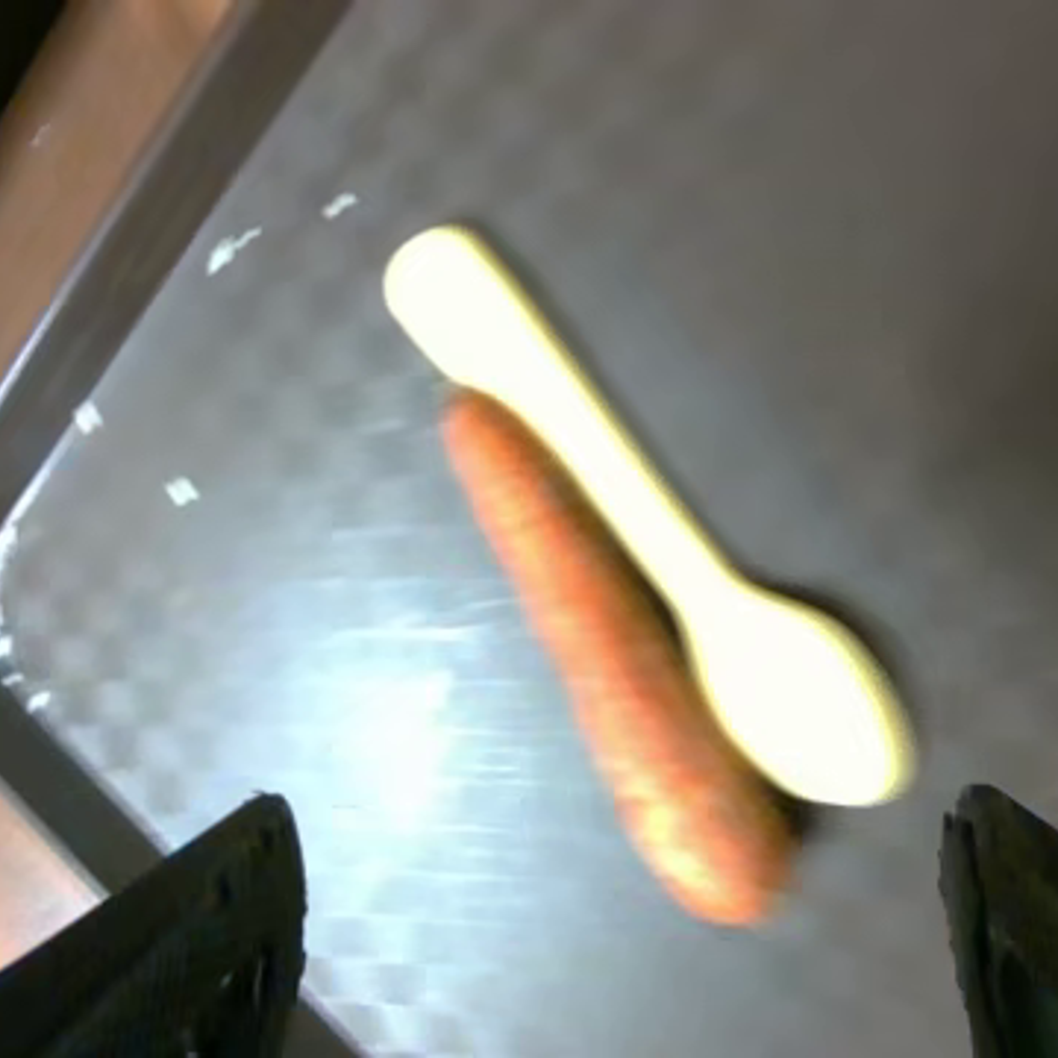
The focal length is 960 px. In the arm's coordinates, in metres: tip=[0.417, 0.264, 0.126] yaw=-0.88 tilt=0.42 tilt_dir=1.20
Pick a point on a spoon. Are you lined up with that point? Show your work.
Spoon: at (794, 680)
Going straight down, the gripper lands at: (722, 646)
Offset right in the image ≈ 0.016 m
Offset up in the image ≈ -0.006 m
Image right, in the arm's axes = (cos(yaw), sin(yaw)) = (cos(-0.88), sin(-0.88)) = (0.637, -0.771)
Image up, in the arm's axes = (-sin(yaw), cos(yaw)) = (0.771, 0.637)
Move = offset right * image right + offset up * image up = 0.016 * (0.637, -0.771) + (-0.006) * (0.771, 0.637) = (0.006, -0.016) m
New position = tip + move = (0.417, 0.264) + (0.006, -0.016) = (0.423, 0.248) m
Distance to move = sqrt(0.006^2 + (-0.016)^2) = 0.017 m
Lined up (within 0.02 m)? 0.017 < 0.02, so yes
